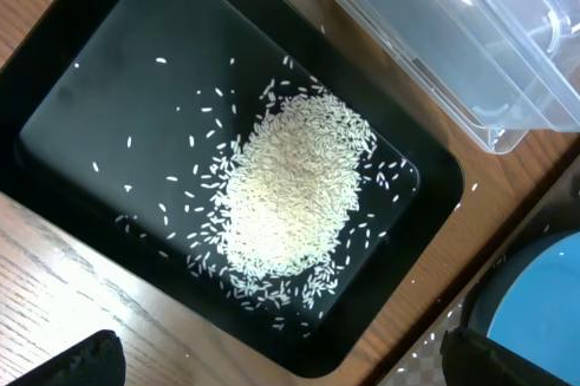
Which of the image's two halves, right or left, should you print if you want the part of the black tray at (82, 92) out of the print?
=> right
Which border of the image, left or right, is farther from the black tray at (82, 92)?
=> right
